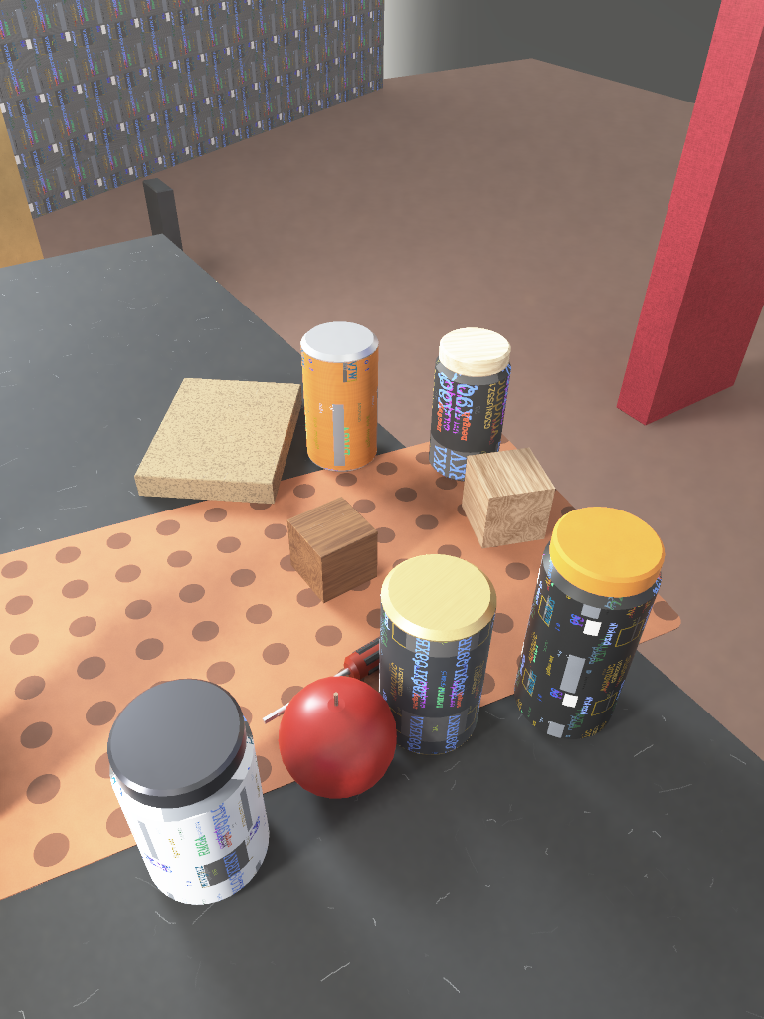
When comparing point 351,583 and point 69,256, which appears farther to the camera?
point 69,256

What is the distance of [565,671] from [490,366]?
270 mm

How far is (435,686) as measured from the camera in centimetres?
43.4

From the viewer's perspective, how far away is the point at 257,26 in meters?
3.918

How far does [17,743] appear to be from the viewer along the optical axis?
0.489 m

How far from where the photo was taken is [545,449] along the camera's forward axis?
6.771ft

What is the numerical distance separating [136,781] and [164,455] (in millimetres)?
387

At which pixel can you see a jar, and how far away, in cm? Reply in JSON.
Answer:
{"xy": [587, 619], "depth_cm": 41.7}

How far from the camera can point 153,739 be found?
0.360 meters

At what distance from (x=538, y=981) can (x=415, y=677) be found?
0.166 metres

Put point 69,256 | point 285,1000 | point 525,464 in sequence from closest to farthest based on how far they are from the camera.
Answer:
point 285,1000
point 525,464
point 69,256

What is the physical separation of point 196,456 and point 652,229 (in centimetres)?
311.7

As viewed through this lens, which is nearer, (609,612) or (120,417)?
(609,612)

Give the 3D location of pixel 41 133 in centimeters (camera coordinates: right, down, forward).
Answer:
(-140.2, -154.5, 313.1)

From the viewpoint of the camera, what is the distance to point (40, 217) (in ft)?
10.675

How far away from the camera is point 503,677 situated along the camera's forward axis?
0.534m

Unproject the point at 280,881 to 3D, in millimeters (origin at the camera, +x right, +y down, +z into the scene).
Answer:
(-57, 209, 428)

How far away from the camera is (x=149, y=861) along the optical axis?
392 mm
